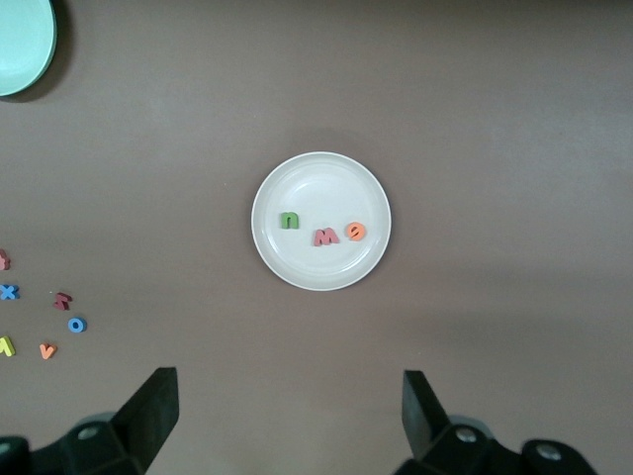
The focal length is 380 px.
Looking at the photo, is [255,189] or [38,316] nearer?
[255,189]

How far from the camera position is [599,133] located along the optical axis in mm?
521

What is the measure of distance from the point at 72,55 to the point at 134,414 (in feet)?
2.031

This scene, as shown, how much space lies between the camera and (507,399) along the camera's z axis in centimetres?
59.1

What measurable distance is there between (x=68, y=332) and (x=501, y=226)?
2.301 ft

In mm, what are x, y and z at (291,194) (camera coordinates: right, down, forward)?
(-40, -65, 558)

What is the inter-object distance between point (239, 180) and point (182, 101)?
5.50 inches

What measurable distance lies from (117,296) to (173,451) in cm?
28.4

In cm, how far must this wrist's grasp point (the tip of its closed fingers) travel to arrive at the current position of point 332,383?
47.5

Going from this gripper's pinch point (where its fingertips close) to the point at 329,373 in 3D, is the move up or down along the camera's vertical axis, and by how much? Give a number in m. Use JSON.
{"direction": "down", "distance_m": 0.153}

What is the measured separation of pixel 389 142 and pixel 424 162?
2.31 inches

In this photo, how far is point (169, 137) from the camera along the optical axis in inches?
22.08

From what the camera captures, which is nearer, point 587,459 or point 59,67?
point 59,67

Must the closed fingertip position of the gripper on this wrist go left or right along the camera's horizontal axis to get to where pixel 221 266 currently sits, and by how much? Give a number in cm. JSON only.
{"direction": "left", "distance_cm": 14.0}

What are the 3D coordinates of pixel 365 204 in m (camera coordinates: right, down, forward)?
(0.067, -0.050, 0.550)

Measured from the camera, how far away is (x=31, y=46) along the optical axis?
1.787 feet

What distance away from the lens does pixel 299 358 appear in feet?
1.981

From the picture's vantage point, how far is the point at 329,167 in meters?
0.544

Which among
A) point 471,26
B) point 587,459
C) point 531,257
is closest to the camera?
point 471,26

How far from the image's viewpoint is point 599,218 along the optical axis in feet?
1.769

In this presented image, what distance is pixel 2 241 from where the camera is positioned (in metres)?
0.605

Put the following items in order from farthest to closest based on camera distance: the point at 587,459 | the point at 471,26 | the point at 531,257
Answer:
the point at 587,459
the point at 531,257
the point at 471,26

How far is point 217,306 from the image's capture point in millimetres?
599

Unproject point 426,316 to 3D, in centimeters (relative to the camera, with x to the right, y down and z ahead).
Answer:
(16.3, 11.7, 57.9)

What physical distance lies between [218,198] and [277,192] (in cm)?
9.2

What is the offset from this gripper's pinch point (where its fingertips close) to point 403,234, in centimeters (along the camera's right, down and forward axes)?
(13.4, -6.7, 39.8)
